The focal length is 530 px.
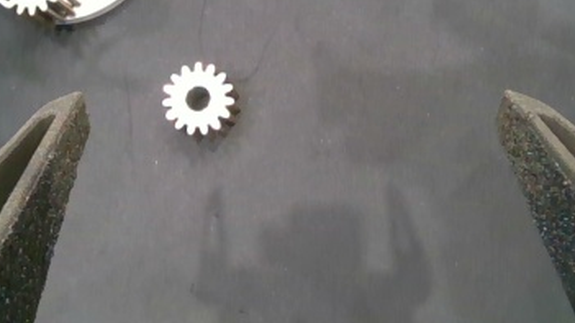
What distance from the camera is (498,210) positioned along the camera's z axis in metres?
0.310

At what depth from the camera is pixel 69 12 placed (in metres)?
0.327

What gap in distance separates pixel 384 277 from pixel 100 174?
0.181m

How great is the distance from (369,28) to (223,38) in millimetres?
89

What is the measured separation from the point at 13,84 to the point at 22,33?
0.035 meters

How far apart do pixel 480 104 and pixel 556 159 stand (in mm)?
220

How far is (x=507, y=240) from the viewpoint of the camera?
0.308 m

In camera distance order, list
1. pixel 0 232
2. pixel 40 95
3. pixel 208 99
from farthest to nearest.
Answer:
pixel 40 95 → pixel 208 99 → pixel 0 232

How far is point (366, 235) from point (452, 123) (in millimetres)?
81

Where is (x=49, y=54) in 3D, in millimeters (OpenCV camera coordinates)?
(-156, -70, 333)

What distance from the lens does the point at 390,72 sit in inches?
12.54

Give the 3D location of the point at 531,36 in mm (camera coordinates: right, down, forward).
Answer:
(140, -72, 315)

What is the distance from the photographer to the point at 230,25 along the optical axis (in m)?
0.327

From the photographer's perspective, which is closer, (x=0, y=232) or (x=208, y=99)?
(x=0, y=232)

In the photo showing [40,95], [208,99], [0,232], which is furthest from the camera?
[40,95]

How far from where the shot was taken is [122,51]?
1.083ft

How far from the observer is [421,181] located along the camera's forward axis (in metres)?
0.313

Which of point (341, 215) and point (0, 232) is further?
point (341, 215)

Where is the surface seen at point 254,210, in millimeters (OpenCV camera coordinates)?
(-20, 29, 318)

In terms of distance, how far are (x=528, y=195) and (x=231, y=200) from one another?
21.9 cm

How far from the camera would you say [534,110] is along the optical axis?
118mm

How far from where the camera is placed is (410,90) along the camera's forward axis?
0.317m

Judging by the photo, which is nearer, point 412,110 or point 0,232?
point 0,232
